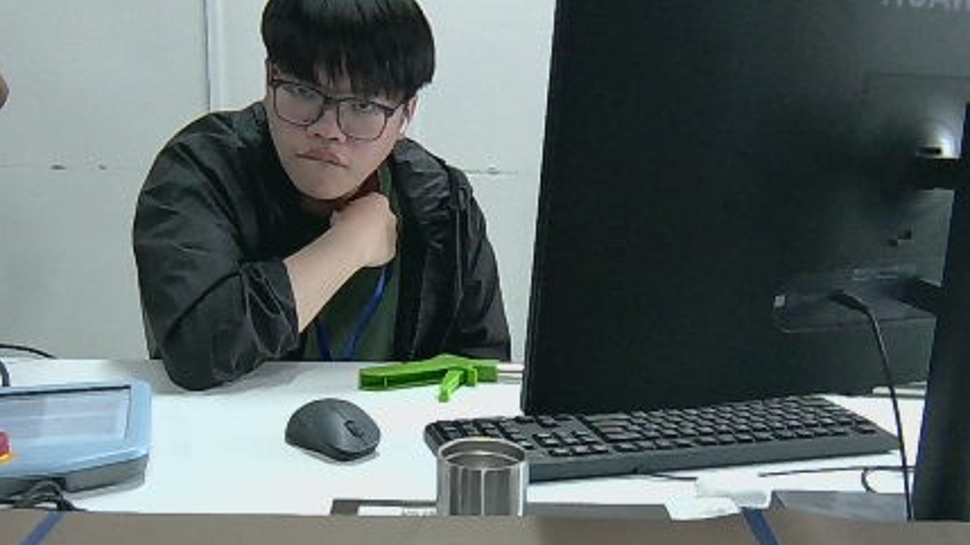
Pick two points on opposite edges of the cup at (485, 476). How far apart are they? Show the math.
Physical size ≈ 5.4 cm
Endpoints: (437, 476), (525, 476)
Size in the image = 525 - 437 = 88 px
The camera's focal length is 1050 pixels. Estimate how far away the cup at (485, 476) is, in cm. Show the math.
Distance = focal length · physical size / size in the image = 1050 · 5.4 / 88 = 64.4 cm
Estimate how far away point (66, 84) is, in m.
2.343
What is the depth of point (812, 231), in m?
0.686
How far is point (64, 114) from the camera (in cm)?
236.2
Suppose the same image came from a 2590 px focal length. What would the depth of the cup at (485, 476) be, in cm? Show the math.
Distance = focal length · physical size / size in the image = 2590 · 5.4 / 88 = 158.9 cm
